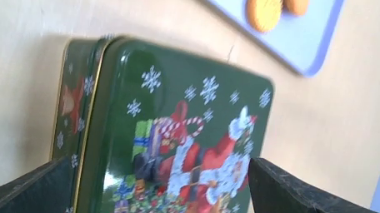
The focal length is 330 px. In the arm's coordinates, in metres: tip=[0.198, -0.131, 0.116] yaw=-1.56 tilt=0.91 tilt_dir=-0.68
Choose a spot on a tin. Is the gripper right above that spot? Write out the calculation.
Tin: pixel (170, 174)
Spot straight below the gripper: (111, 144)
Offset right in the image ≈ 0.045 m
Offset up in the image ≈ -0.029 m
Image right, in the arm's axes = (cos(yaw), sin(yaw)) = (cos(-1.56), sin(-1.56)) = (0.011, -1.000)
Image up, in the arm's axes = (-sin(yaw), cos(yaw)) = (1.000, 0.011)
Move = offset right × image right + offset up × image up = 0.045 × (0.011, -1.000) + (-0.029) × (1.000, 0.011) = (-0.029, -0.045) m
Goal = tip + move = (0.198, -0.131) + (-0.029, -0.045) = (0.169, -0.176) m
Distance to move = √((-0.029)² + (-0.045)²) = 0.054 m
Lined up (within 0.02 m)? 0.054 ≥ 0.02, so no
